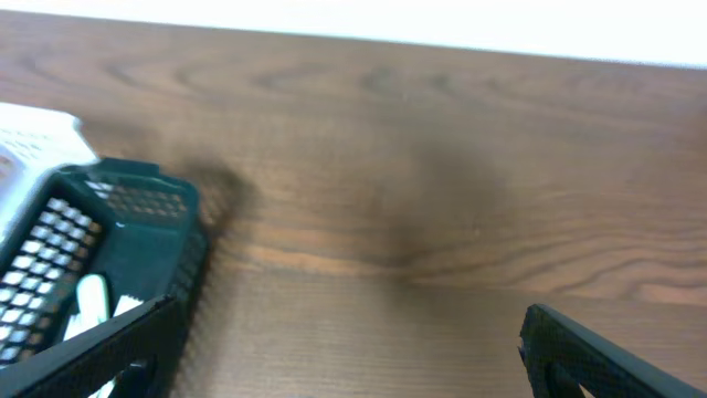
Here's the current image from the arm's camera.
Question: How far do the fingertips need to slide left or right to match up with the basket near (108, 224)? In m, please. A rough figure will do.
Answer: left: 0.24 m

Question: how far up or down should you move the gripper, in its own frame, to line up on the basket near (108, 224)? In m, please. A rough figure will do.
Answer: down: 0.10 m

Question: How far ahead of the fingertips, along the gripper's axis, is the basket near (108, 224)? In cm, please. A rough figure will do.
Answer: 23 cm

